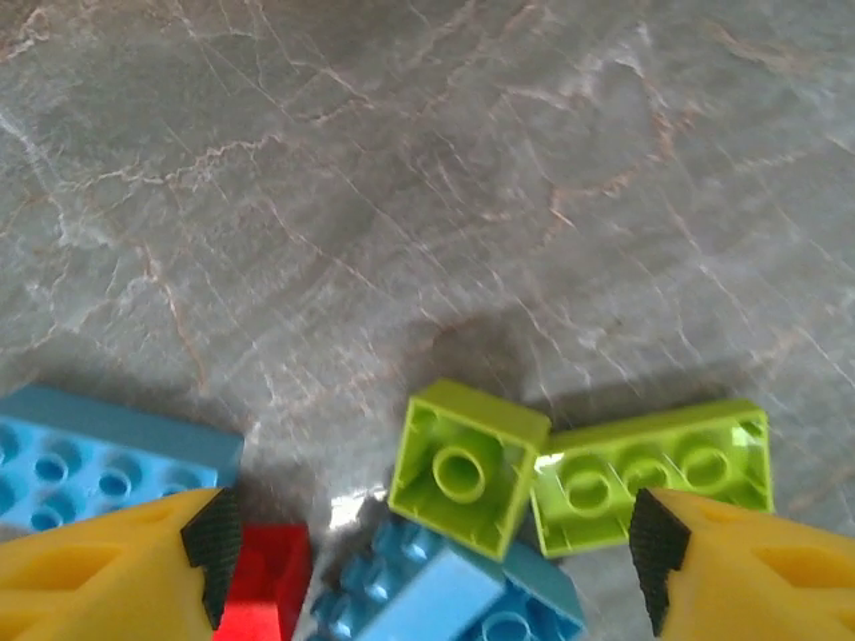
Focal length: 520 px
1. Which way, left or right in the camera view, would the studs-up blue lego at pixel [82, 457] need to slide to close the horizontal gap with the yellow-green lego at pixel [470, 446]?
Right.
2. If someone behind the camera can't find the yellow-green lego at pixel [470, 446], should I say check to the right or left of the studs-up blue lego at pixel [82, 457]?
Right.
